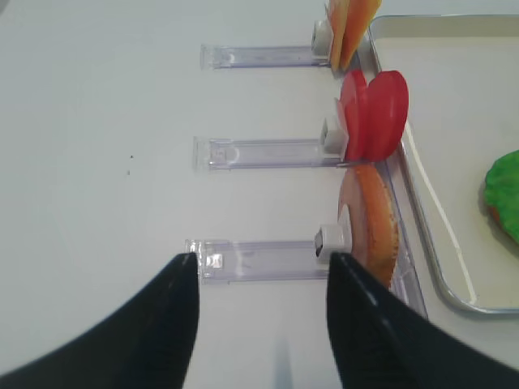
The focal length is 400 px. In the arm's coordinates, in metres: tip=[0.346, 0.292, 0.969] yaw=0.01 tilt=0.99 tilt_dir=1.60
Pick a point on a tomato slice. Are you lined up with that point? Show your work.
Tomato slice: pixel (353, 93)
Where the gripper would land if lowered straight down: (271, 375)
Offset right in the image ≈ 0.079 m
Offset up in the image ≈ 0.208 m
Image right, in the arm's axes = (cos(yaw), sin(yaw)) = (cos(0.01), sin(0.01)) = (1.000, 0.010)
Image up, in the arm's axes = (-sin(yaw), cos(yaw)) = (-0.010, 1.000)
Move = offset right × image right + offset up × image up = 0.079 × (1.000, 0.010) + 0.208 × (-0.010, 1.000) = (0.077, 0.209) m
Target = tip + move = (0.346, 0.292) + (0.077, 0.209) = (0.423, 0.501) m
Length of the move = √(0.077² + 0.209²) = 0.223 m
Lined up (within 0.02 m)? 0.223 ≥ 0.02, so no
